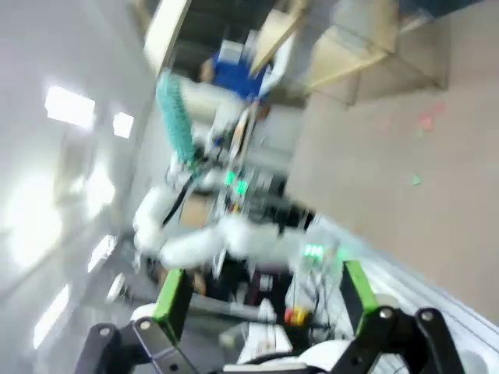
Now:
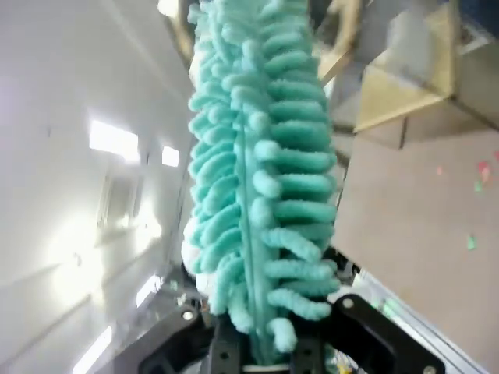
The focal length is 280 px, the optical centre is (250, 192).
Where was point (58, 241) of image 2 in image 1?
[16, 203]
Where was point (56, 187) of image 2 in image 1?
[15, 148]
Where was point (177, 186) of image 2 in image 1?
[130, 150]
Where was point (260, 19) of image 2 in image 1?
out of view
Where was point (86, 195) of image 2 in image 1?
[44, 156]
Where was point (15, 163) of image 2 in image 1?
out of view
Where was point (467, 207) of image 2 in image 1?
[411, 150]
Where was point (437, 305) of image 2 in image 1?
[386, 236]
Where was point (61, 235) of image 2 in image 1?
[20, 198]
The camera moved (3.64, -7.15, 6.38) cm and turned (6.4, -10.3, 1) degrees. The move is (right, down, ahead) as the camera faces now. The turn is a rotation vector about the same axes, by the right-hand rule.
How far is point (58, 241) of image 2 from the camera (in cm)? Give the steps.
Match in image 1: (16, 203)
Lens distortion: too large to triangulate
Depth by eye ≈ 181.4 cm
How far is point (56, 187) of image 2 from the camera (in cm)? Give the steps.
Match in image 1: (15, 148)
Lens distortion: too large to triangulate
Depth by eye ≈ 170.9 cm
